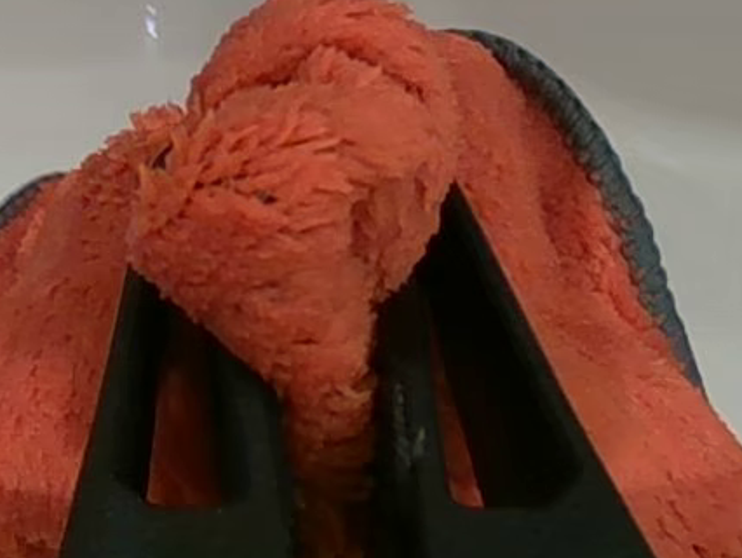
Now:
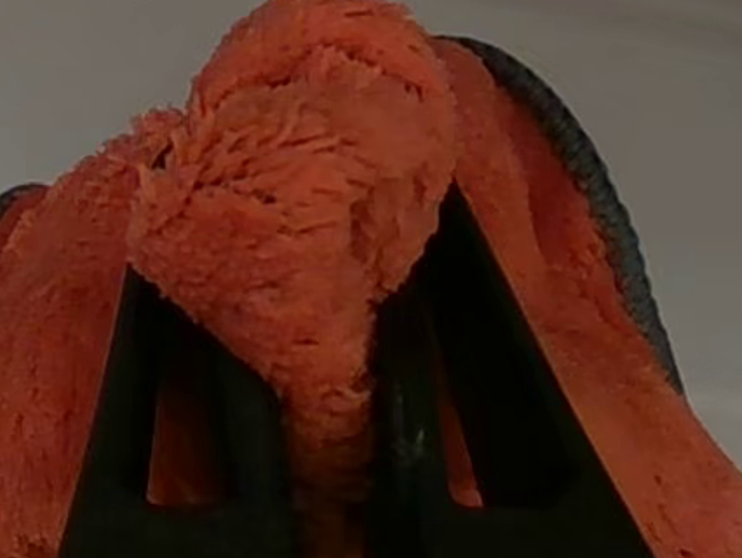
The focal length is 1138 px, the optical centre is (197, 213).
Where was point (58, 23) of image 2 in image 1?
out of view
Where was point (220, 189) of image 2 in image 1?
on the gripper
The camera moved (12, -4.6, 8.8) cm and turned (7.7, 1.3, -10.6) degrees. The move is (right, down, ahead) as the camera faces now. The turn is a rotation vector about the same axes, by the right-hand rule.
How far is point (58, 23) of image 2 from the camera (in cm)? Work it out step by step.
Match in image 1: out of view, so can't triangulate
Depth ~ 31.7 cm
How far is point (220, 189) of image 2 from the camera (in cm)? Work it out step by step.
Match in image 1: it moves with the camera, so can't triangulate
Depth ~ 9.2 cm
